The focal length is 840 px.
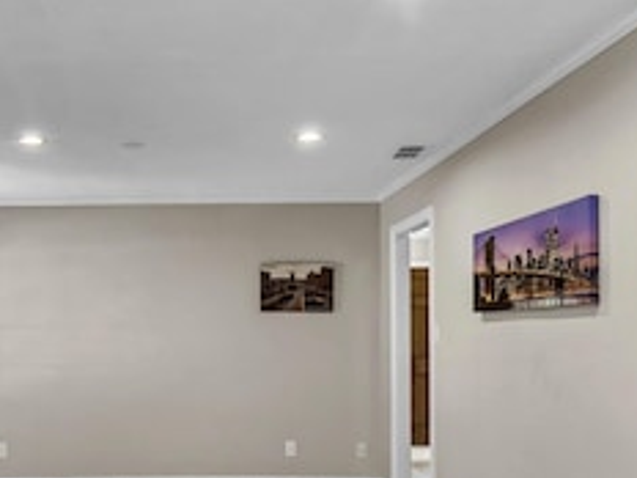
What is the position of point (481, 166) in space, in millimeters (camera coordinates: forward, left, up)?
(4982, -854, 383)

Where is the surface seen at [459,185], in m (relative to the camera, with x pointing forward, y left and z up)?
(5.35, -0.80, 0.30)

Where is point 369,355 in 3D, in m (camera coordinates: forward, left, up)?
(7.21, -0.38, -0.99)

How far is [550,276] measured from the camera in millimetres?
4022

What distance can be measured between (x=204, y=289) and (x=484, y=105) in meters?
3.25

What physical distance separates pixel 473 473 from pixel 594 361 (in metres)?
1.62

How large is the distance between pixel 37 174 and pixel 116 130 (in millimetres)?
1358

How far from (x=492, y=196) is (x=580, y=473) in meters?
1.62

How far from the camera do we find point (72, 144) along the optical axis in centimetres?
487

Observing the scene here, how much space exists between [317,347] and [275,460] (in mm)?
1003

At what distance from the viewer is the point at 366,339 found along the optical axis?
723 centimetres

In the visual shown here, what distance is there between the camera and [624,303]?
3.44 meters

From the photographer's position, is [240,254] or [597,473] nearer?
[597,473]

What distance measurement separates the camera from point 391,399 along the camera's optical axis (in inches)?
275

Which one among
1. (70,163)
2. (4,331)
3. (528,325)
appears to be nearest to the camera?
(528,325)

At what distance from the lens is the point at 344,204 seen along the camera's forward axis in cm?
738

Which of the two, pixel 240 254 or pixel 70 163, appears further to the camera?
pixel 240 254

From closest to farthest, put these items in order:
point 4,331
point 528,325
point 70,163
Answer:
point 528,325 → point 70,163 → point 4,331

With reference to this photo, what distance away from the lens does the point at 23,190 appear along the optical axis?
628 cm

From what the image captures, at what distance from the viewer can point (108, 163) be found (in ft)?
17.8

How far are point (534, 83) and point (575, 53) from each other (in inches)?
16.8

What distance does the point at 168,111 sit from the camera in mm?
4296

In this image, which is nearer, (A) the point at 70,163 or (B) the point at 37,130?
(B) the point at 37,130
